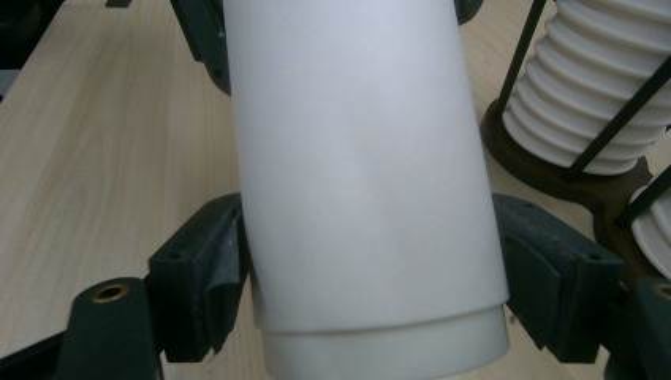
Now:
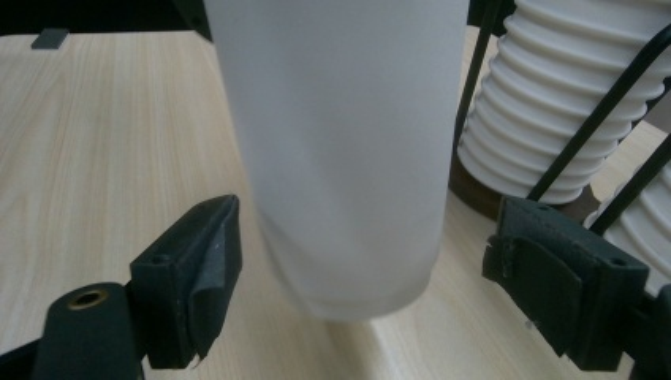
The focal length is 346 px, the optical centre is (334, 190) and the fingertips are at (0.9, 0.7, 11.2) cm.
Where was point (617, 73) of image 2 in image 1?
[662, 58]
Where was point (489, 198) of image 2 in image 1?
[531, 165]
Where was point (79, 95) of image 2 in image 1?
[145, 49]
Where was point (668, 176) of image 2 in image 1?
out of view
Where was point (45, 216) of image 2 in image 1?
[117, 151]
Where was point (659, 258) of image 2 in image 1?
out of view
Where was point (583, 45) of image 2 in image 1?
[630, 27]
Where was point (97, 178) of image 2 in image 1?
[160, 122]
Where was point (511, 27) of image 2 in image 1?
[562, 6]
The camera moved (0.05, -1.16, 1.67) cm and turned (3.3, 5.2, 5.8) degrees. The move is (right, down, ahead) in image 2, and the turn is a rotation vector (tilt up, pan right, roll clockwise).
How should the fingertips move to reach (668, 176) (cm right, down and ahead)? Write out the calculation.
Same point in image 1: out of view, so can't triangulate
Depth by eye: about 15.1 cm
Right of the camera = (x - centre x) * depth / focal length = (668 - 334) * 15.1 / 346 = 14.6 cm
Down from the camera = (y - centre y) * depth / focal length = (176 - 190) * 15.1 / 346 = -0.6 cm
Offset = (right, down, depth) - fingertips = (14.6, -0.6, 15.1) - (0.9, 0.7, 11.2) = (13.7, -1.3, 3.9) cm
Between the fingers? no
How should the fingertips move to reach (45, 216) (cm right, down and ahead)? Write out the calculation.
Same point in image 1: (117, 151)
Lens distortion: small
Without the rotation = (117, 151) rotated by (-3.3, -5.2, -5.8) degrees = (69, 194)
Shift in x = 69 - 45 = 24 px
Pixels from centre = 69 - 334 = -265 px
Depth = (focal length * move right - pixels from centre * move ahead) / shift = (346 * 0.05 - (-265) * 1.67) / 24 = (17.3 - (-442.55)) / 24 = 459.85 / 24 = 19.2 cm
Right of the camera: about -16.3 cm
Down from the camera: about 1.5 cm
Offset = (right, down, depth) - fingertips = (-16.3, 1.5, 19.2) - (0.9, 0.7, 11.2) = (-17.2, 0.8, 8.0) cm
Between the fingers? no
